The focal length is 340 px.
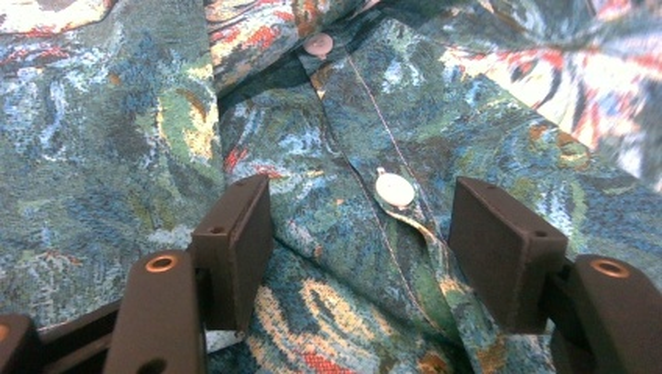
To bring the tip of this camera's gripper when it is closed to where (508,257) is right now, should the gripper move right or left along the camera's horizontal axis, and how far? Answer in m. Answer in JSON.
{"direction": "right", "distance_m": 0.027}

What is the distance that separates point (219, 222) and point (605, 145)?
0.125m

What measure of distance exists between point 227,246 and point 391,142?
0.229 ft

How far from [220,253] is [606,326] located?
67 mm

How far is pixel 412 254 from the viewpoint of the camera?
9.1 centimetres

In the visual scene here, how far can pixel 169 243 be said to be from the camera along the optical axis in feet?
0.294

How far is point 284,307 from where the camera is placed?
0.284 feet

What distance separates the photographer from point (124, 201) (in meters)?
0.092

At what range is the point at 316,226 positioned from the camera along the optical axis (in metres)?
0.095

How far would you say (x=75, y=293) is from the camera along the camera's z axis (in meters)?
0.082

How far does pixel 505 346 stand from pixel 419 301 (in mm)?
22

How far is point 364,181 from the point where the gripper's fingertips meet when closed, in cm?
1.4

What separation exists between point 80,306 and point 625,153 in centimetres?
16.5

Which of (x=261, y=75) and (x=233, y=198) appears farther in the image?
(x=261, y=75)

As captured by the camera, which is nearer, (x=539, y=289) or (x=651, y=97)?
(x=539, y=289)

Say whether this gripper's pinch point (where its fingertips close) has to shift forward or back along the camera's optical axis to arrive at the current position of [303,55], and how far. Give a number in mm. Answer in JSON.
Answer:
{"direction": "forward", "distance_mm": 30}

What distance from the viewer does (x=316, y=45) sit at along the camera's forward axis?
14.4cm

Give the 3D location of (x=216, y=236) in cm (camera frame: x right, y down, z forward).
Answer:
(-2.3, 1.0, 6.7)

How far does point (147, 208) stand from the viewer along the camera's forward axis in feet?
0.302

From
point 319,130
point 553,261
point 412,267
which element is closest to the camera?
point 553,261

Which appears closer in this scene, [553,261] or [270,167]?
[553,261]

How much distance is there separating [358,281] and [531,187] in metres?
0.060

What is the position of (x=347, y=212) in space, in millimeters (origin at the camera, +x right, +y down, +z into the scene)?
(5, 7, 97)

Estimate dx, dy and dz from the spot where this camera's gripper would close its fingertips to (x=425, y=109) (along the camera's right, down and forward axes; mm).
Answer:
(26, -36, 12)

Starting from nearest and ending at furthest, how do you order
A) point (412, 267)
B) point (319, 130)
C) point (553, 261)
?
point (553, 261) < point (412, 267) < point (319, 130)

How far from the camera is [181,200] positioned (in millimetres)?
94

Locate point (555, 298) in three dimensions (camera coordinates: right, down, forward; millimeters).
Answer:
(43, 22, 65)
